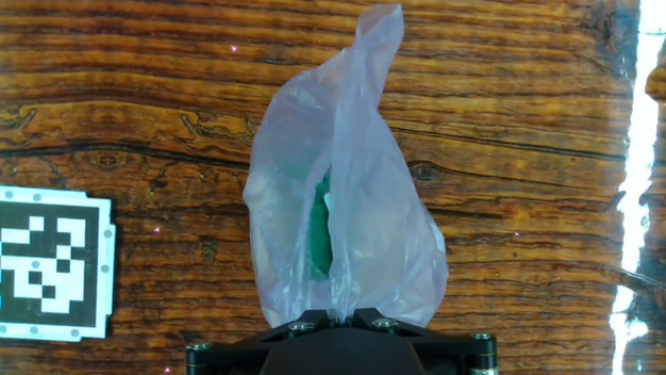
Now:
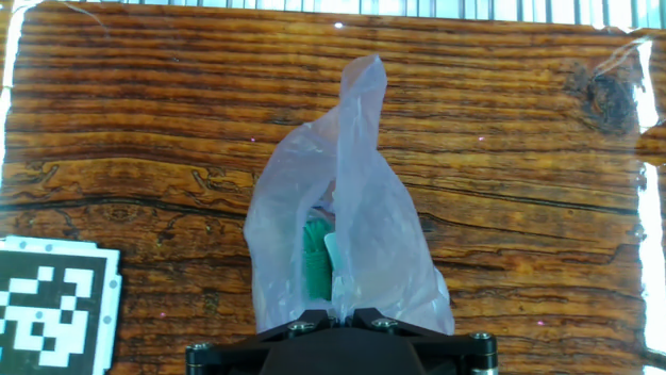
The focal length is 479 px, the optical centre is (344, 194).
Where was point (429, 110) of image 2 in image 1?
[435, 48]
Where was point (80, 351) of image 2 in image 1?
[80, 298]
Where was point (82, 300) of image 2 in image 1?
[77, 250]
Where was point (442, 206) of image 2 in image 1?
[443, 153]
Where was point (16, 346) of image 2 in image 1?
[16, 294]
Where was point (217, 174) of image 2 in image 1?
[208, 119]
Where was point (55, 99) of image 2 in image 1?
[23, 34]
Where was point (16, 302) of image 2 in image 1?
[9, 251]
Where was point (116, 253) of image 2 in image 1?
[108, 202]
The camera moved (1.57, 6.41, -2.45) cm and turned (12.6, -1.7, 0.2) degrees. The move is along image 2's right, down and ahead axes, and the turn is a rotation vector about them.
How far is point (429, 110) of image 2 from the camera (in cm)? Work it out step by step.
Match in image 1: (435, 48)
Lens distortion: small
With the camera's turn undone = (435, 48) rotated by (-12.6, 1.7, -0.2) degrees = (446, 157)
Parallax in y = 157 − 110 = 47 px
Pixels from centre = 157 − 194 = -37 px
Depth = (focal length × move down − pixels from centre × move ahead) / parallax = (479 × 6.41 − (-37) × (-2.45)) / 47 = (3070.39 − 90.65) / 47 = 2979.74 / 47 = 63.4 cm
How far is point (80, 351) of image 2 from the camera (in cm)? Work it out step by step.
Match in image 1: (80, 298)
Lens distortion: small
With the camera's turn undone = (80, 298) rotated by (-12.6, 1.7, -0.2) degrees = (80, 414)
Parallax in y = 414 − 351 = 63 px
Pixels from centre = 414 − 194 = 220 px
Depth = (focal length × move down − pixels from centre × move ahead) / parallax = (479 × 6.41 − 220 × (-2.45)) / 63 = (3070.39 − (-539)) / 63 = 3609.39 / 63 = 57.3 cm
